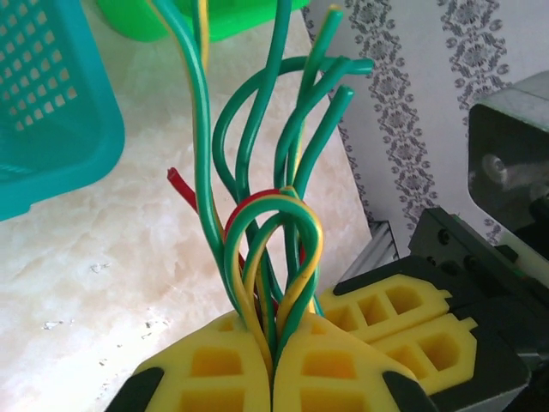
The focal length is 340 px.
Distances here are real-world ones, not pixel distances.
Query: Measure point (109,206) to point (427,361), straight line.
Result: 27.1cm
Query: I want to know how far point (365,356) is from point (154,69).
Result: 34.2cm
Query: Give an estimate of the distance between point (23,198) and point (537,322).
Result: 21.2cm
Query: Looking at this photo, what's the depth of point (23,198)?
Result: 16.1cm
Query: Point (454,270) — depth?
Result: 12.8cm
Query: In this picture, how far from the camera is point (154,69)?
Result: 33.4cm
